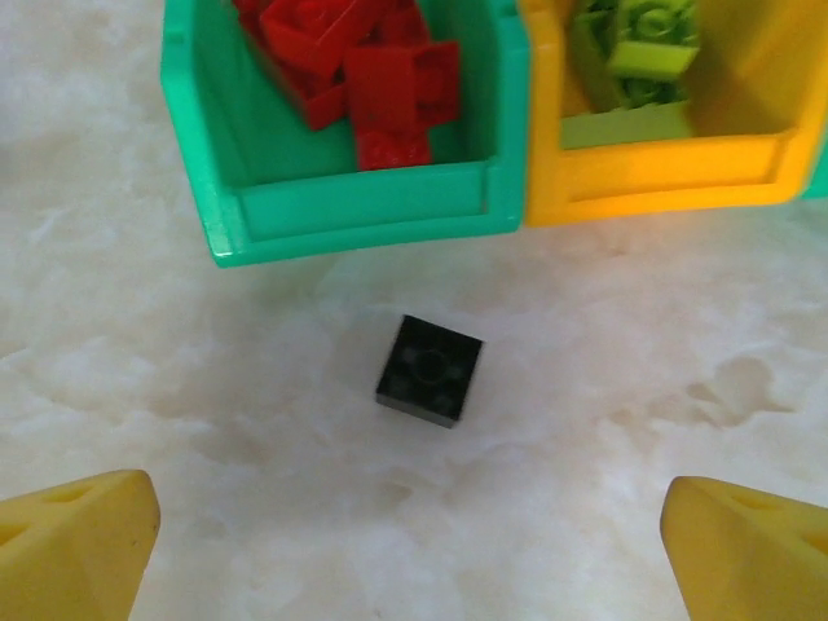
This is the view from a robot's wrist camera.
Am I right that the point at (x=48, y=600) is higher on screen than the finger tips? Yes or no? No
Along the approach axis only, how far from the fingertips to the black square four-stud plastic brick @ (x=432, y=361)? 9.1 cm
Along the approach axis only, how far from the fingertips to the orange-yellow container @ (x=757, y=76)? 16.9 cm
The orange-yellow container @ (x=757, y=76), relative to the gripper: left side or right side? Right
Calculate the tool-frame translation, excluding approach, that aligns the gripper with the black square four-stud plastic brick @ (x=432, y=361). 0.8 cm right; 2.5 cm down
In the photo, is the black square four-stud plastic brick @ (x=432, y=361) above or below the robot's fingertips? Above
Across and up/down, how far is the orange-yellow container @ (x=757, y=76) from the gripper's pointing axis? 14.8 cm right; 6.9 cm up
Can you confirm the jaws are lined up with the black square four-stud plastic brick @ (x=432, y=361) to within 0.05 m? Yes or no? Yes
